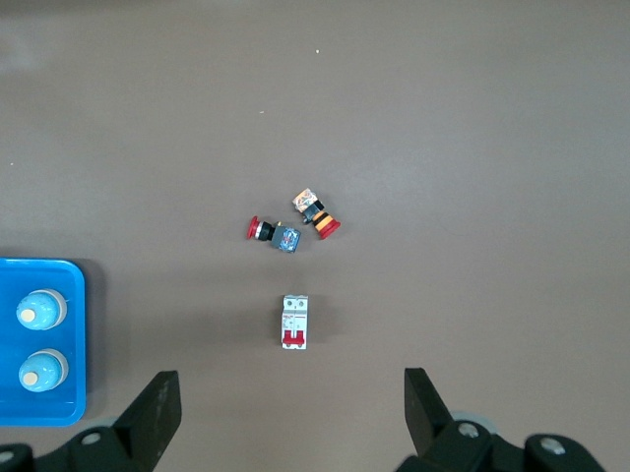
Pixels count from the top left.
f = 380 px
From where this photo was taken, how far away is the point at x=517, y=238 in centimeters? No need to be exact. Just the number. -> 60
What's the spatial distance between the point at x=180, y=24 and the white breaker near x=295, y=322 in centimeters? No need to be exact. Just the number. -> 49
What depth would a depth sensor at the camera report for the point at x=440, y=228 in centimeters? No need to be exact. Just the number. -> 60
What's the depth to the white breaker near x=295, y=322 in centimeters? No need to be exact. Just the number. -> 55
the point at x=411, y=378 or the point at x=333, y=135 nearer to camera -> point at x=411, y=378
